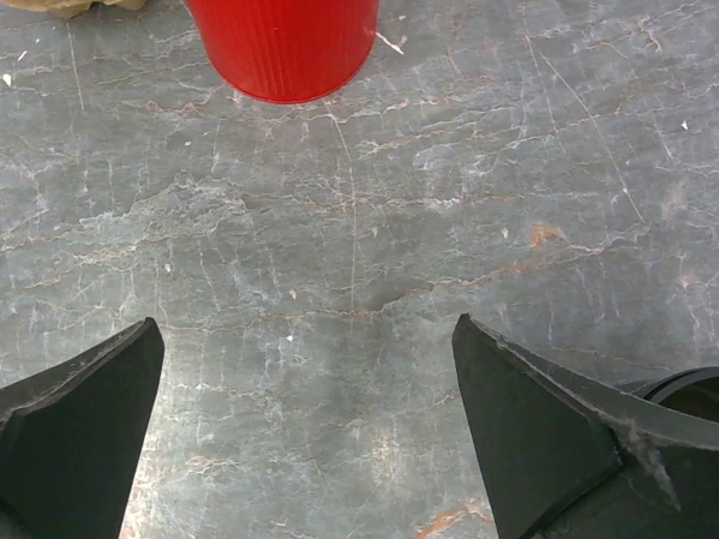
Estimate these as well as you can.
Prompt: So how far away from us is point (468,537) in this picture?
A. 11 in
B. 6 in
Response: A. 11 in

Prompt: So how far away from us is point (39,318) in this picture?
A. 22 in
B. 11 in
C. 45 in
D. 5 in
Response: B. 11 in

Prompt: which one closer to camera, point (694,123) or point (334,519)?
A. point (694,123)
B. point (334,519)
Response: B. point (334,519)

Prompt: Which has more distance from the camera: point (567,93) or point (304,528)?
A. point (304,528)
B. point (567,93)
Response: B. point (567,93)

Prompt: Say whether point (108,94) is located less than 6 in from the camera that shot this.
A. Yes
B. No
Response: B. No

